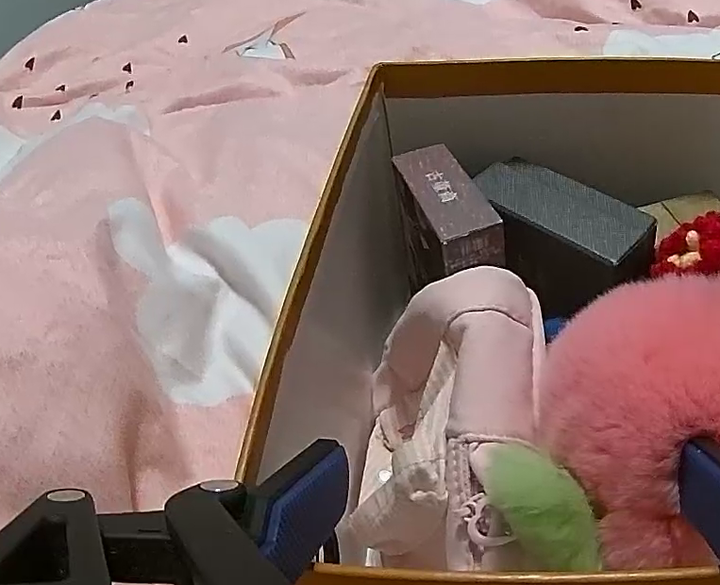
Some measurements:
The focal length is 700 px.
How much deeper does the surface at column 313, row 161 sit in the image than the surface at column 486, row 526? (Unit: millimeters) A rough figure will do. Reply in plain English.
About 207 mm further away.
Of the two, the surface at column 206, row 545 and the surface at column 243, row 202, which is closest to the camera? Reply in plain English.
The nearer one is the surface at column 206, row 545.
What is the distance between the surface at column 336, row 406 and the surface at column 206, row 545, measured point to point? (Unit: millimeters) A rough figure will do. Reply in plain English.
127 mm or so.
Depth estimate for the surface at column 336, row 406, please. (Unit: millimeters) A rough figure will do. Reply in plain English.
213 mm, roughly.
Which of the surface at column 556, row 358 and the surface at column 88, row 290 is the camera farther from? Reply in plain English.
Looks like the surface at column 88, row 290.
